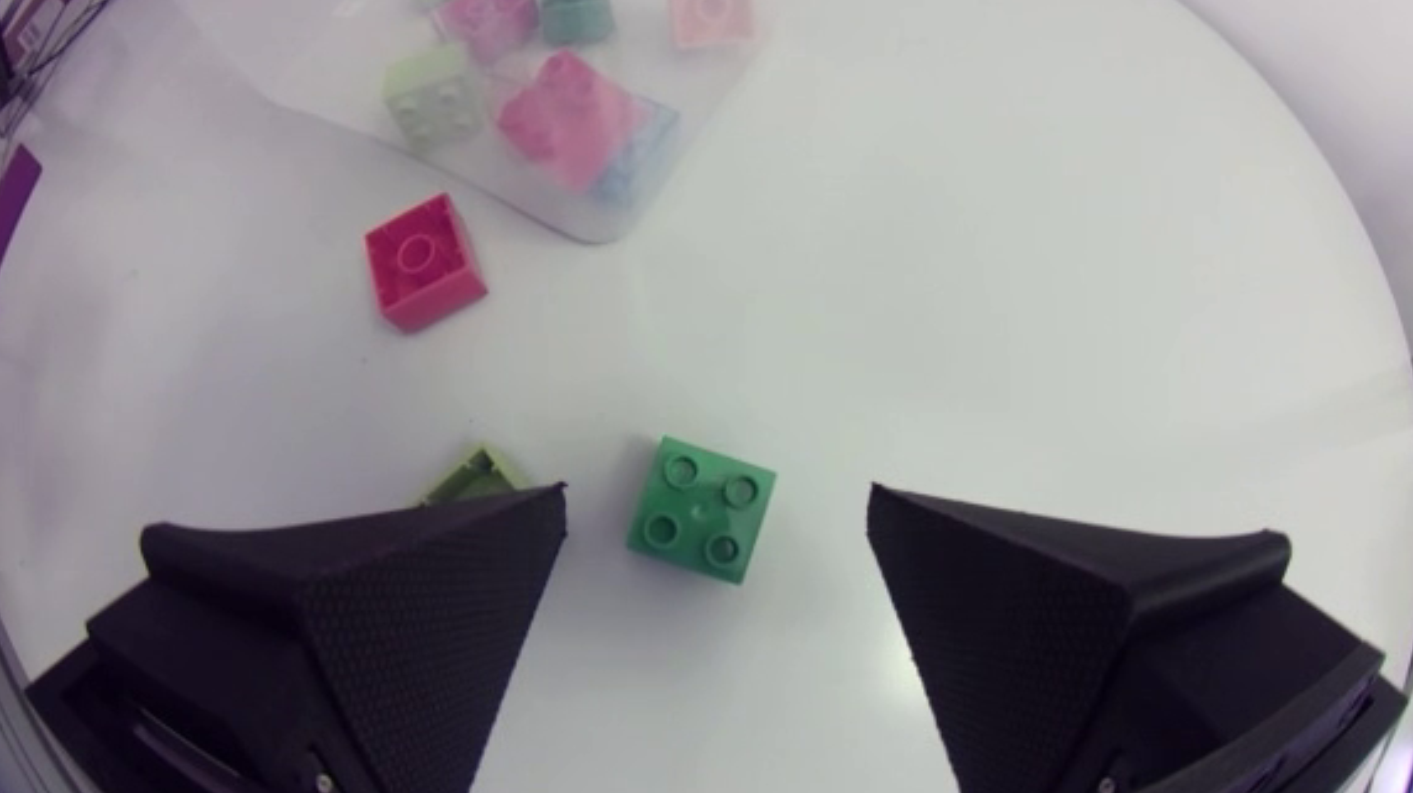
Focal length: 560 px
the green brick @ (705, 495) span across (millimetres)	32
the green brick @ (705, 495) to the pink brick @ (418, 245) dist (millimetres)	116
